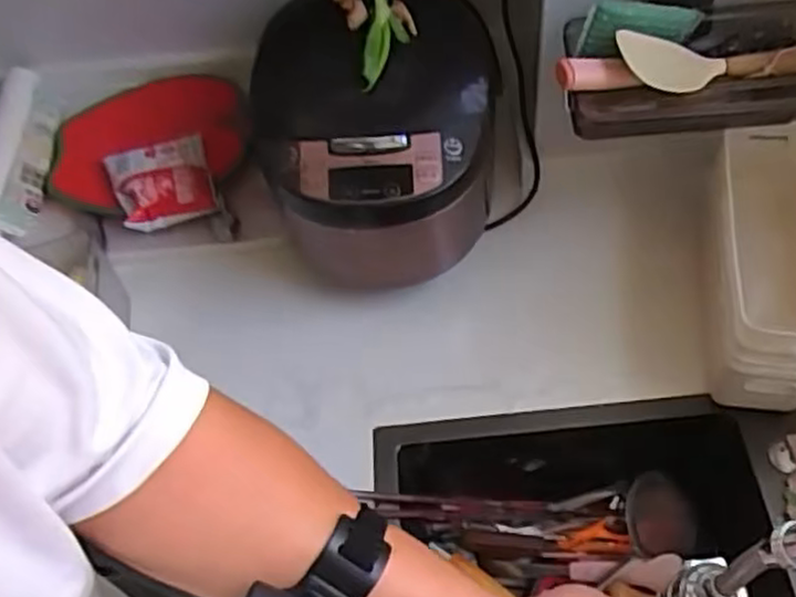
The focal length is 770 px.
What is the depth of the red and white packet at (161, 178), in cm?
95.4
